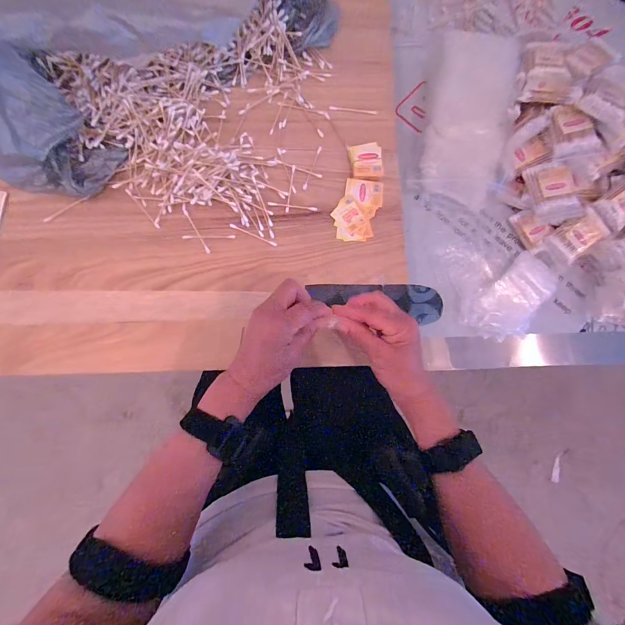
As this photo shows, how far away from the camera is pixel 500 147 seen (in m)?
0.46

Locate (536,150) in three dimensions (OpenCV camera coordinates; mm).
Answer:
(341, -246, 443)

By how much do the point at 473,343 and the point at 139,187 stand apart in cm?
54.9

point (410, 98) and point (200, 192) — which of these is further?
point (410, 98)

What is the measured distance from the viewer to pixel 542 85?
0.44 meters

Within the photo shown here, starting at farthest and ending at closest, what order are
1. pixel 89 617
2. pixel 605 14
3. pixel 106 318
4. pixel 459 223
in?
pixel 605 14, pixel 459 223, pixel 106 318, pixel 89 617

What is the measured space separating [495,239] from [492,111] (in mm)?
194

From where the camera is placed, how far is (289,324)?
0.29 m

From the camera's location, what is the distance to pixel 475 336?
45.9cm

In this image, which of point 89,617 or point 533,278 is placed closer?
point 89,617

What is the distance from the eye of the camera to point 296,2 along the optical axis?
0.43 m

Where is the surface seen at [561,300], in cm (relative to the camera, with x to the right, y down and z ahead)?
(40.2, -1.9, 47.2)

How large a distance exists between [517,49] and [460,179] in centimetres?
21.8

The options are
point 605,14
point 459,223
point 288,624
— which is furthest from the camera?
point 605,14

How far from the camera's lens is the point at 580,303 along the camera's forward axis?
46.5 centimetres

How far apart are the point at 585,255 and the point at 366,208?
14.27 inches

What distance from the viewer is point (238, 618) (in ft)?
0.48

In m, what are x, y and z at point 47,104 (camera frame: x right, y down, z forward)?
(-0.324, -0.254, 0.356)

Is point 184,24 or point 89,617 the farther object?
point 184,24

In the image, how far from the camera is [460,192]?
0.49 m

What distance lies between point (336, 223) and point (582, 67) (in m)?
0.48

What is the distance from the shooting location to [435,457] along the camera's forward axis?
0.958ft

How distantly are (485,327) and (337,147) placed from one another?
35.8cm
